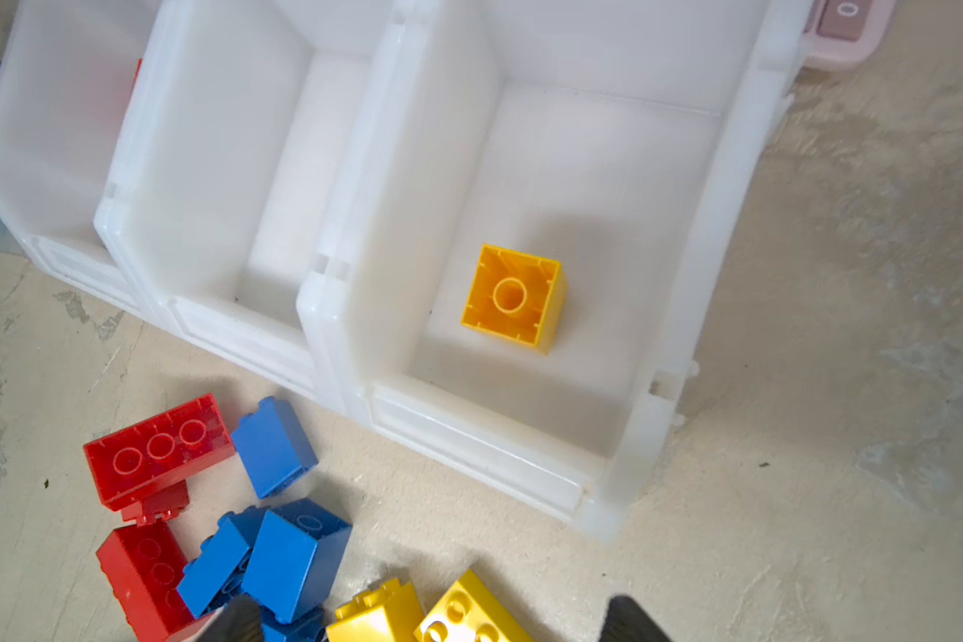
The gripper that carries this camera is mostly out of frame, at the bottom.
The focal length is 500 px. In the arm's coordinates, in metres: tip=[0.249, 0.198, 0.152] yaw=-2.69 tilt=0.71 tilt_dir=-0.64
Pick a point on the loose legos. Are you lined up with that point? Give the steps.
Loose legos: at (296, 564)
Going straight down, the gripper lands at: (541, 516)
Gap right in the image ≈ -0.108 m
Gap up in the image ≈ -0.022 m
Image right, in the arm's axes = (cos(yaw), sin(yaw)) = (cos(-2.69), sin(-2.69)) = (-0.900, -0.436)
Image up, in the arm's axes = (-sin(yaw), cos(yaw)) = (0.436, -0.900)
Move = gap right · image right + gap up · image up = -0.108 · (-0.900, -0.436) + (-0.022) · (0.436, -0.900) = (0.088, 0.067) m
Target = tip + move = (0.249, 0.198) + (0.088, 0.067) = (0.337, 0.265) m
Distance to move = √(0.088² + 0.067²) = 0.111 m
Lined up (within 0.02 m)? 0.111 ≥ 0.02, so no
